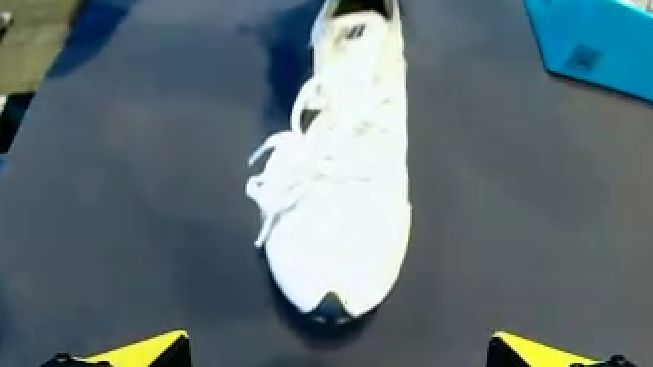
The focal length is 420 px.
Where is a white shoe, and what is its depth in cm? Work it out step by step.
Position in the image: (328, 192)
Opposite edges: (262, 171), (404, 165)
Size in pixels = sqrt((404 - 262)^2 + (171 - 165)^2) = 142 px
Physical size ≈ 9.2 cm
Distance = focal length * physical size / size in pixels = 420 * 9.2 / 142 = 27.2 cm
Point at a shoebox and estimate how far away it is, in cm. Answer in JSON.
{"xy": [600, 40], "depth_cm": 41.6}
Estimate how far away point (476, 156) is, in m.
0.411
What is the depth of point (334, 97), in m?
0.285
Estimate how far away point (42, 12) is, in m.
1.536
